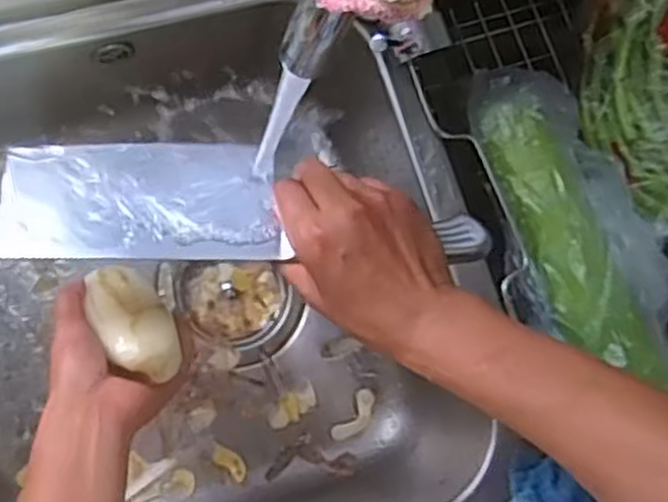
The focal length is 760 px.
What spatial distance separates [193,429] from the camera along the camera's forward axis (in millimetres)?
703

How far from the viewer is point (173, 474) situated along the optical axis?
0.69 m

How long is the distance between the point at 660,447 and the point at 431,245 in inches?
5.43

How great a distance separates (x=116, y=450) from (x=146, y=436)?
0.811 ft

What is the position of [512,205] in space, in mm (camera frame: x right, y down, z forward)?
(128, -38, 603)

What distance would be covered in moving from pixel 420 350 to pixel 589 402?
0.263 ft

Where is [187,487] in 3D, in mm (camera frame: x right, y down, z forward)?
(-133, 201, 693)

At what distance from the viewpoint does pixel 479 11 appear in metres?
0.68

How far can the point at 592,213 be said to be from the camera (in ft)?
1.97

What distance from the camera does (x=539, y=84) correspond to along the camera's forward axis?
24.23 inches

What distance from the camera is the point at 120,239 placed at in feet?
1.49

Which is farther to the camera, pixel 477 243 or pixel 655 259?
pixel 655 259

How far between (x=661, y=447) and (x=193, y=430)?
1.370 feet

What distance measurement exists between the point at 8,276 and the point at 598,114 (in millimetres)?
529

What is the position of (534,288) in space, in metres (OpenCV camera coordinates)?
(0.141, 0.022, 0.608)

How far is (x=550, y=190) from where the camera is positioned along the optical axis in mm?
586

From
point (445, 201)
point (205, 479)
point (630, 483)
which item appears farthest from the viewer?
point (205, 479)

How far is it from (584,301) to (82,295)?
13.67 inches

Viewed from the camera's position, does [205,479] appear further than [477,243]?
Yes

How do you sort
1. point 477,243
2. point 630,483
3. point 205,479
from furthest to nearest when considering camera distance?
point 205,479 → point 477,243 → point 630,483

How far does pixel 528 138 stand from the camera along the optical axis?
0.60 m

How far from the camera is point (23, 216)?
0.45 meters
